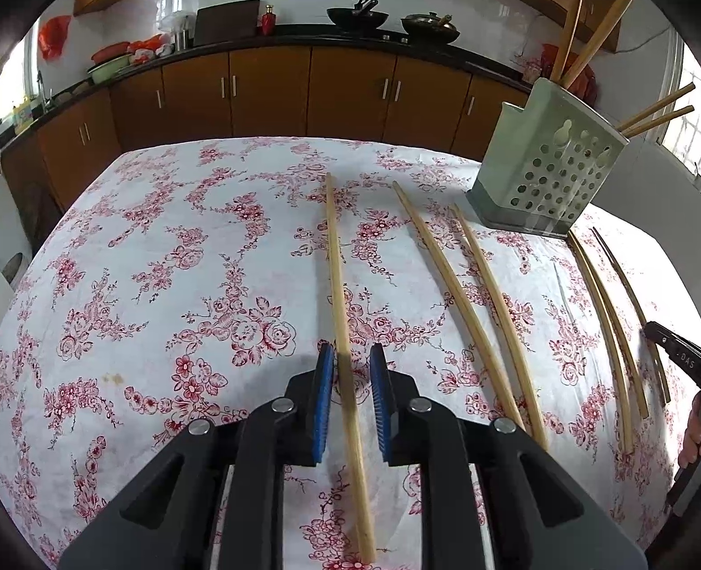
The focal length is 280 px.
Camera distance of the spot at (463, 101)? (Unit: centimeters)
105.0 centimeters
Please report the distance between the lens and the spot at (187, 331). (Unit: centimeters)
12.7 centimeters
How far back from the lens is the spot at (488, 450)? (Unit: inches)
2.4 inches
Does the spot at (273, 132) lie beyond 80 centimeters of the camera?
Yes
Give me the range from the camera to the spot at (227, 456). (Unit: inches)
2.5 inches
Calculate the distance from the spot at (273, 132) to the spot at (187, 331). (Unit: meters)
1.335 meters
